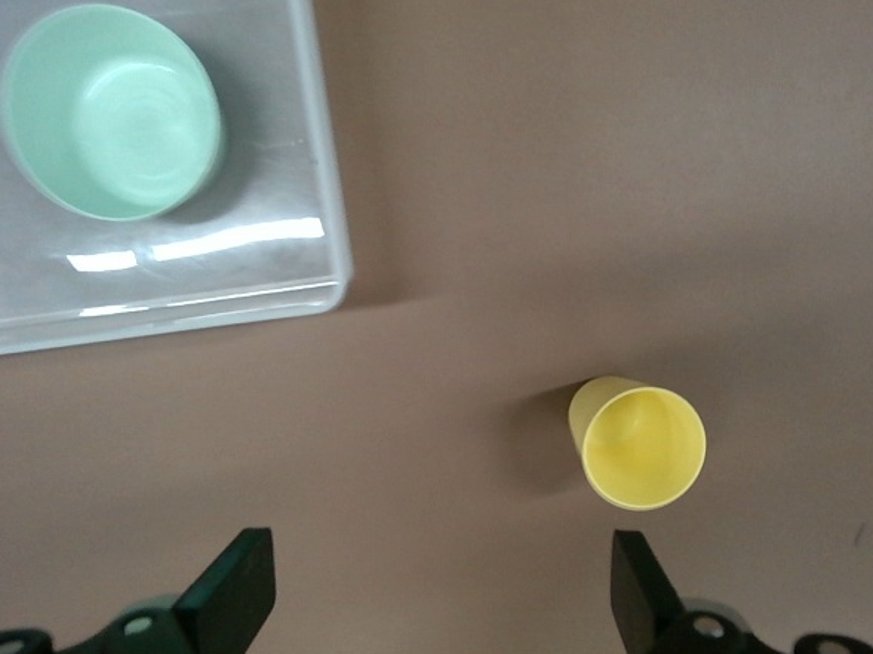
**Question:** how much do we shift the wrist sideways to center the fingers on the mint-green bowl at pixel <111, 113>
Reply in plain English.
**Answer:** The left/right gap between the gripper fingers and the mint-green bowl at pixel <111, 113> measures 23.1 centimetres to the left.

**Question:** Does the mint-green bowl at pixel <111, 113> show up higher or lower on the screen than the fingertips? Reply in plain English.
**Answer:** The mint-green bowl at pixel <111, 113> is higher in the image.

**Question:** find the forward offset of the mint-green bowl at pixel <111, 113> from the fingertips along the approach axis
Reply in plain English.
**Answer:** Looking down the gripper's axis, the fingertips are behind the mint-green bowl at pixel <111, 113> by 22.6 centimetres.

